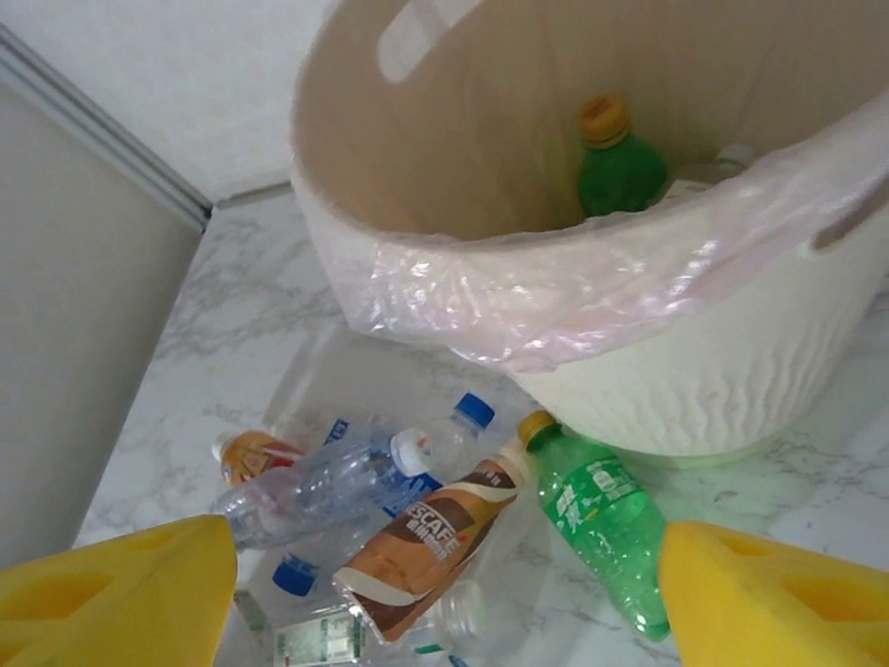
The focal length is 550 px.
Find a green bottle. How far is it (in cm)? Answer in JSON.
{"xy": [618, 167], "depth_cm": 36.7}
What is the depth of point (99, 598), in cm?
6.4
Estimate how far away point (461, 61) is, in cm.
32.9
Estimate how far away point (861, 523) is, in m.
0.325
